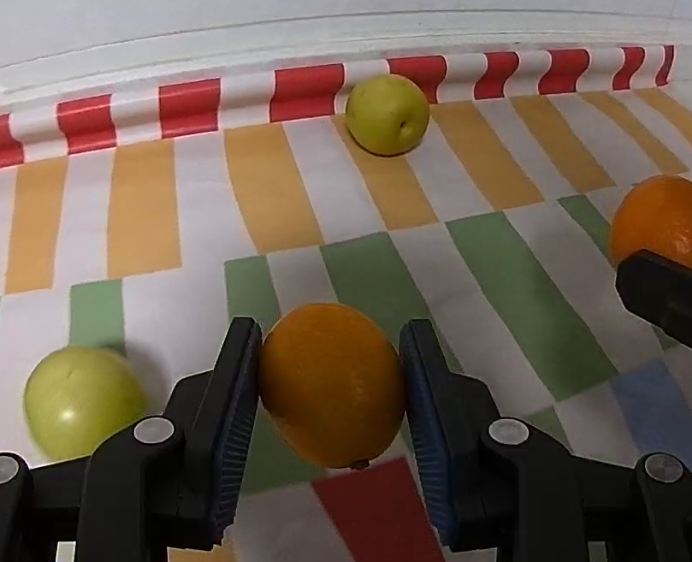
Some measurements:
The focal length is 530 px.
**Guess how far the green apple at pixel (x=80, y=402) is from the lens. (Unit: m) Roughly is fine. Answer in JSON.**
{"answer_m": 0.16}

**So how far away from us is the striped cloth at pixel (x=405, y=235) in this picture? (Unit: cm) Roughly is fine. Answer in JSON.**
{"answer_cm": 27}

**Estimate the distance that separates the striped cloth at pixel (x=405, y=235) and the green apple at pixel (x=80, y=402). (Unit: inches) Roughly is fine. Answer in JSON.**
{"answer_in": 7}

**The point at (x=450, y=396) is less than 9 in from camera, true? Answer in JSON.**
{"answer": true}

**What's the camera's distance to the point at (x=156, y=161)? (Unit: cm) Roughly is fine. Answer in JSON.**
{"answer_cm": 30}

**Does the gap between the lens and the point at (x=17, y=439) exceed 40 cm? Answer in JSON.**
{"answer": false}

